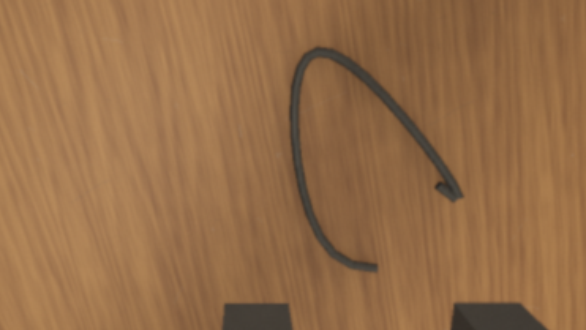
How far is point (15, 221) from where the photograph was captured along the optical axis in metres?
0.32

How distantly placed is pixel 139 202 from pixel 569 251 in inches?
10.95

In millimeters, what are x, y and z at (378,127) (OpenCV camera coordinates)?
(50, -22, 332)

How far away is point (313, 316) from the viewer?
0.36 metres

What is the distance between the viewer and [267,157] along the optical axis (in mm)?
329

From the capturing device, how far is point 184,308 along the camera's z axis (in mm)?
348

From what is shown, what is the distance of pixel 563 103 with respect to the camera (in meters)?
0.34

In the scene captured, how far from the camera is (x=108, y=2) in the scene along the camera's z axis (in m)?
0.30

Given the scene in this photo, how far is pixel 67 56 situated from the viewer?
303 mm

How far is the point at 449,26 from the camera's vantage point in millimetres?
323

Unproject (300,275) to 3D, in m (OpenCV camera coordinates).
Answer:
(0.005, 0.073, 0.350)

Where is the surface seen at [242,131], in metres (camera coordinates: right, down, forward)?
(-0.031, -0.020, 0.324)

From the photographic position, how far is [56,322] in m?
0.34
